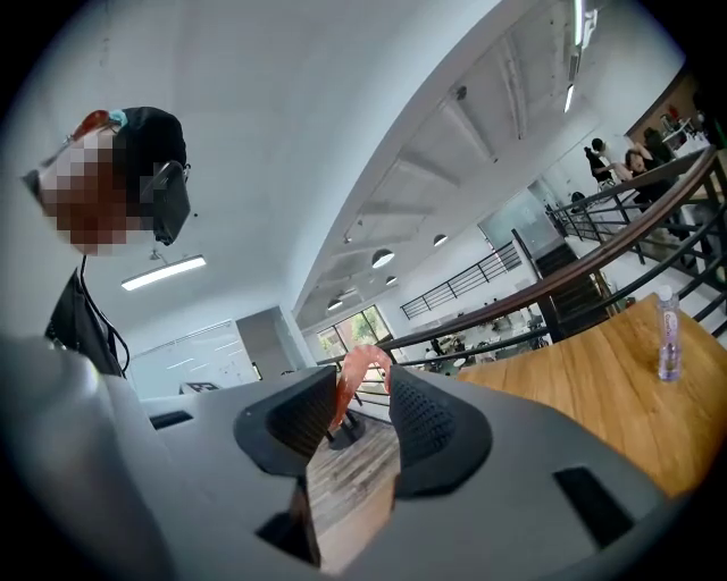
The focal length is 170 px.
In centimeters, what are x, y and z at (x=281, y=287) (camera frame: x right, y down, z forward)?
(-148.0, -8.1, 266.6)

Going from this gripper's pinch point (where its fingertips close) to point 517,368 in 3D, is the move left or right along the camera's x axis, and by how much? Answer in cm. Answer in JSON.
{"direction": "right", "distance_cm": 53.1}

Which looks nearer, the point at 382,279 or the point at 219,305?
the point at 219,305

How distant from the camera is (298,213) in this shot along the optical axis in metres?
1.621

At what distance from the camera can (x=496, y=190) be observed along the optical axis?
11.228ft

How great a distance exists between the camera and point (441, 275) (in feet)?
17.561

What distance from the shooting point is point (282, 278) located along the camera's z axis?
260.6 centimetres

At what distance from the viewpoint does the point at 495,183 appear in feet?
10.960

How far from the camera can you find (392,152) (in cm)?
85.9

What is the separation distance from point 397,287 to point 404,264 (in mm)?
1184

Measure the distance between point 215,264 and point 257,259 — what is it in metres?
0.694

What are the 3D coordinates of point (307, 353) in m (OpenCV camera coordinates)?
(-0.988, 0.951, 2.519)

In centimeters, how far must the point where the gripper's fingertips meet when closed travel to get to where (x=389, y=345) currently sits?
120.5

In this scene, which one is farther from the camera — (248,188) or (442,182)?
(442,182)

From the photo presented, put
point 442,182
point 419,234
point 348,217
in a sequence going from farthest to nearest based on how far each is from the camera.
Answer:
1. point 419,234
2. point 442,182
3. point 348,217

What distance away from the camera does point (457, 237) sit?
15.499 feet

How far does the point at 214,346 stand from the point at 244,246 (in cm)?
156.2

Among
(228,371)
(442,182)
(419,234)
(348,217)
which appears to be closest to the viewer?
(348,217)

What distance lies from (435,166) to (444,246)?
2.651 meters

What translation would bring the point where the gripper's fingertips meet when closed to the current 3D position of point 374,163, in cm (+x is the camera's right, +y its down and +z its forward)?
(2.8, -82.1, 78.3)

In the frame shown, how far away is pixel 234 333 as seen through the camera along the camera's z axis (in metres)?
2.070

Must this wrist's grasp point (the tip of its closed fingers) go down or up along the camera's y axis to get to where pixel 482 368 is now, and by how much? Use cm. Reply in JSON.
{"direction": "down", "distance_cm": 26.6}

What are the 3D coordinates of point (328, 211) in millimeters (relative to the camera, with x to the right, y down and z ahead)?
(-323, -627, 1242)

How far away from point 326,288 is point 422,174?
3.760 metres

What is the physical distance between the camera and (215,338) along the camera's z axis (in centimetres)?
190.4

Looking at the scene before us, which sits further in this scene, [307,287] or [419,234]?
[419,234]

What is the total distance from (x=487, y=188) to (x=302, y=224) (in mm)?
4580
